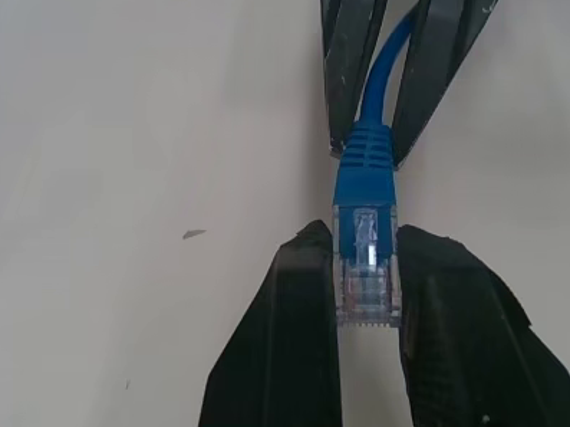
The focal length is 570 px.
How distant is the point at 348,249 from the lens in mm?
93

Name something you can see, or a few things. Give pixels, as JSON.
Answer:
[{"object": "blue ethernet cable", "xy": [368, 171]}]

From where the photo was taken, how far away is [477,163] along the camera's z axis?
0.164m

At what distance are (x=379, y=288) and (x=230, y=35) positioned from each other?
0.509 feet

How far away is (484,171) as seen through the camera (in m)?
0.162

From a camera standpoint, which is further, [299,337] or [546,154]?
[546,154]

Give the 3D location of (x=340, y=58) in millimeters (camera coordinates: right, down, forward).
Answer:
(11, -30, 107)

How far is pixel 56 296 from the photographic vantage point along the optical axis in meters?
0.152

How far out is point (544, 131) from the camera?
0.169m

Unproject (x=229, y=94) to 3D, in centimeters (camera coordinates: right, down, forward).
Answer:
(-1.9, -4.1, 19.5)

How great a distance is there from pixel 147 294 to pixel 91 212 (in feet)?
0.117

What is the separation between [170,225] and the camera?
0.163 meters

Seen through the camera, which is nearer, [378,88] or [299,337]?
[299,337]

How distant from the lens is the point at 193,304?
147 mm

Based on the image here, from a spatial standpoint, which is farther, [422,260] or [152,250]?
[152,250]

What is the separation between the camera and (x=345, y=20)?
0.353ft

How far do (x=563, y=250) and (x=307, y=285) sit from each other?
0.092 meters

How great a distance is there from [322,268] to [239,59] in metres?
0.137
